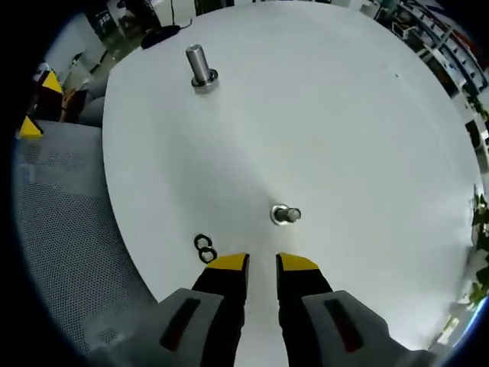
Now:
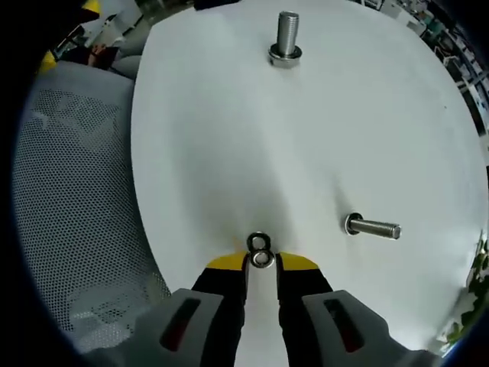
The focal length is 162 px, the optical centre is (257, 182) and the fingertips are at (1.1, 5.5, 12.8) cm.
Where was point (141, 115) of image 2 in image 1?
[110, 158]
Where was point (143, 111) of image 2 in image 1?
[110, 154]
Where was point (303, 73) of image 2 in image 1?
[225, 92]
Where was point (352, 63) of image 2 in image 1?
[275, 65]
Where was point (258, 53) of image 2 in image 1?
[184, 85]
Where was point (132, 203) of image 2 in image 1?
[115, 232]
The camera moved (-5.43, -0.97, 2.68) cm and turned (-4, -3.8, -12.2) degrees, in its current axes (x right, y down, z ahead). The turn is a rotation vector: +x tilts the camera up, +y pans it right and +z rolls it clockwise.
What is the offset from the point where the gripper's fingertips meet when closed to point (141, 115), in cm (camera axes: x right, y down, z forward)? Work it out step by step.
Match in image 1: (110, 158)
Lens distortion: too large to triangulate
Estimated depth ≈ 14.4 cm
Right of the camera ≈ -13.8 cm
Down from the camera ≈ -8.0 cm
Offset = (right, down, depth) - fingertips = (-13.8, -8.0, 14.4) - (1.1, 5.5, 12.8) = (-14.9, -13.5, 1.6) cm
Would the fingertips close on that exact spot? no
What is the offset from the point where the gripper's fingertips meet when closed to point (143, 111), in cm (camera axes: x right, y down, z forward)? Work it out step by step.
Match in image 1: (110, 154)
Lens distortion: too large to triangulate
Estimated depth ≈ 14.5 cm
Right of the camera ≈ -13.7 cm
Down from the camera ≈ -8.6 cm
Offset = (right, down, depth) - fingertips = (-13.7, -8.6, 14.5) - (1.1, 5.5, 12.8) = (-14.8, -14.1, 1.7) cm
Would the fingertips close on that exact spot? no
